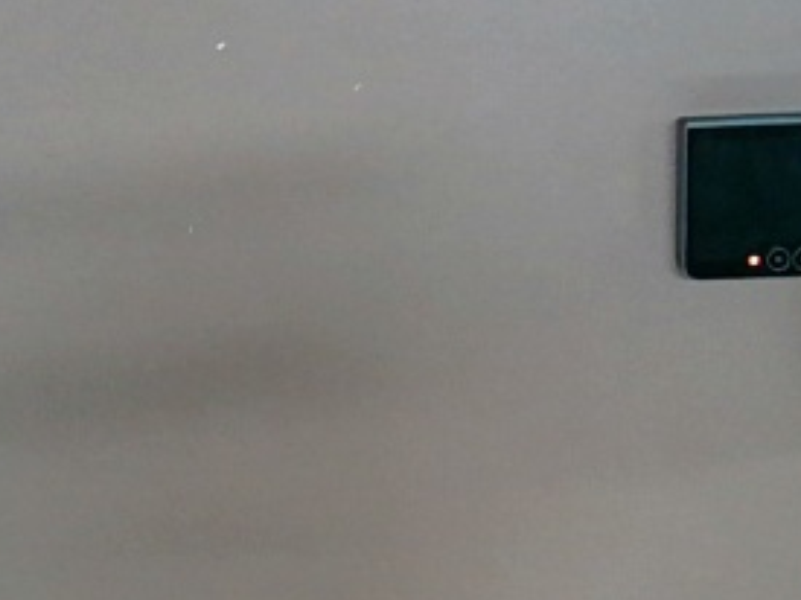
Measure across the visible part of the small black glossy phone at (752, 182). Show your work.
Actual size ≈ 8.4 cm
Edges: (752, 115), (752, 278)
Apparent size = 278 - 115 = 163 px
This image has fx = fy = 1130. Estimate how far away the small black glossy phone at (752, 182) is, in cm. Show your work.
Distance from the camera = focal length * actual size / apparent size = 1130 * 8.4 / 163 = 58.2 cm
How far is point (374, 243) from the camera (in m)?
0.594
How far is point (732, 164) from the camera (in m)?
0.565
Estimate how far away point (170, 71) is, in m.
0.579
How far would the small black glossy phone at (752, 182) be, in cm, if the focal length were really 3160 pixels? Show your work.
Distance from the camera = focal length * actual size / apparent size = 3160 * 8.4 / 163 = 162.8 cm
